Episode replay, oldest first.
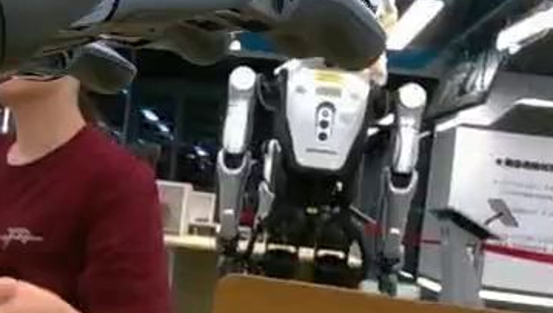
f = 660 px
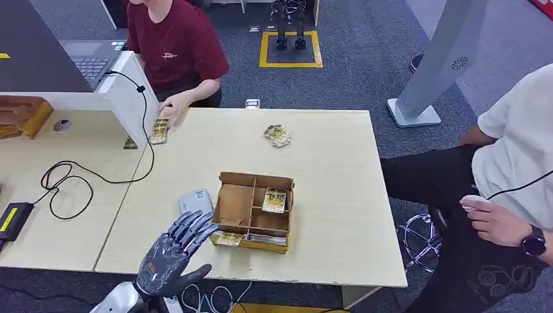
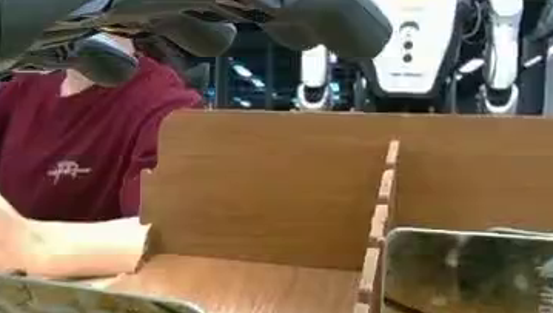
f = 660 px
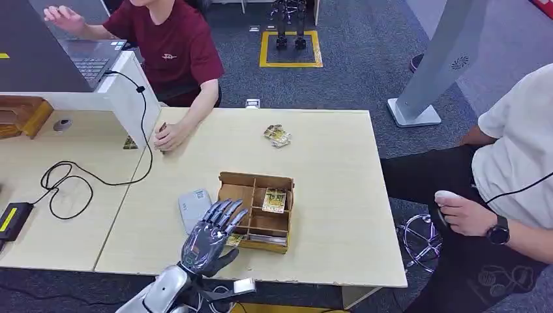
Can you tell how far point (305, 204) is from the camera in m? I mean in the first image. 2.18
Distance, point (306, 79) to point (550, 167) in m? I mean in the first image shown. 3.67
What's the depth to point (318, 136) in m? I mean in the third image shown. 0.26
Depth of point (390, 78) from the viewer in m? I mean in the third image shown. 1.93
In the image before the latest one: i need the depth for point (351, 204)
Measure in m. 0.26
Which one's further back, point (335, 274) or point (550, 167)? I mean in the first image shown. point (550, 167)
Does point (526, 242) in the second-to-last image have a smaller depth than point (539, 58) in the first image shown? Yes.
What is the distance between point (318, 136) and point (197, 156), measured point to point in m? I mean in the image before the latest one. 0.05
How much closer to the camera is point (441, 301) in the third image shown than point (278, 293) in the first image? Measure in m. 0.20
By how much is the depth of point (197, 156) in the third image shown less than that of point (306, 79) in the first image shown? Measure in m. 1.78
